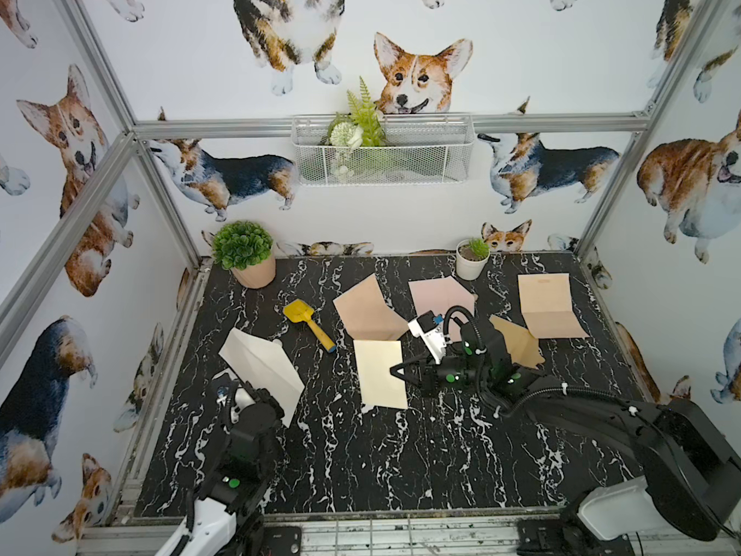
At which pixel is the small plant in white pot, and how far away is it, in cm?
(472, 254), 113.1 cm
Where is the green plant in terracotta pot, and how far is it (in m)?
(243, 248), 1.036 m
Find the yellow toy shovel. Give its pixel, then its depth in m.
(298, 311), 1.089 m
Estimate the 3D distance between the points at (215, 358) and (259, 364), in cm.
18.0
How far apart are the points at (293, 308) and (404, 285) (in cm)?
32.0
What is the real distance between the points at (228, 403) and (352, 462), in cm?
36.1
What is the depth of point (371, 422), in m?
0.912
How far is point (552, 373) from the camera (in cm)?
99.1
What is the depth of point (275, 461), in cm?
67.5
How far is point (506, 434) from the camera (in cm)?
89.3
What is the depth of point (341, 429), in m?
0.902
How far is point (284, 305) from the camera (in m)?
1.121
